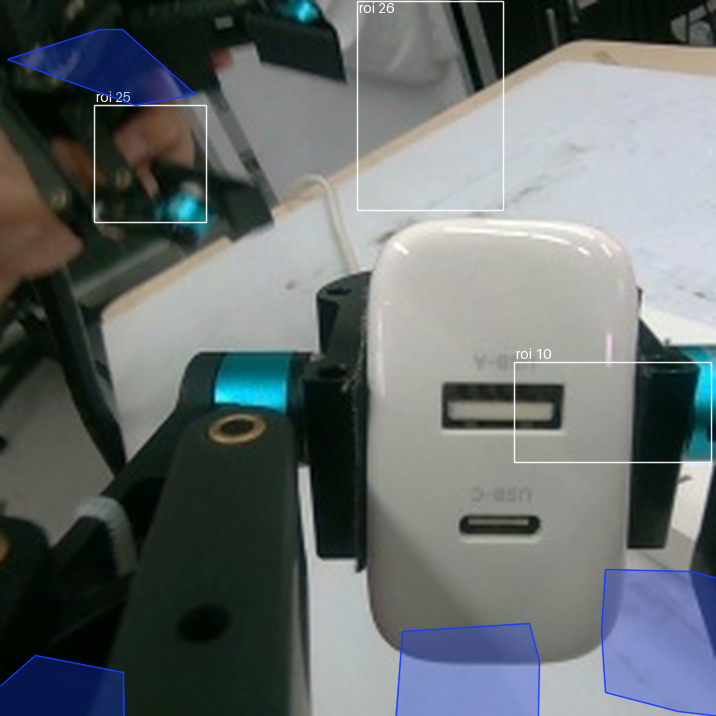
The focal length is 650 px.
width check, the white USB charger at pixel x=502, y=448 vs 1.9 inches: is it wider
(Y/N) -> N
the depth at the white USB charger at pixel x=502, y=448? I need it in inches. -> 3.0
